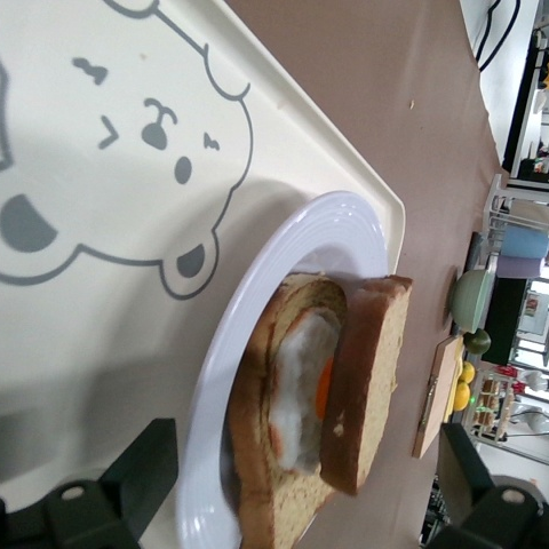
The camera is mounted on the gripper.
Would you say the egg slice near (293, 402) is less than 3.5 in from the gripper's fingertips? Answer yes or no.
Yes
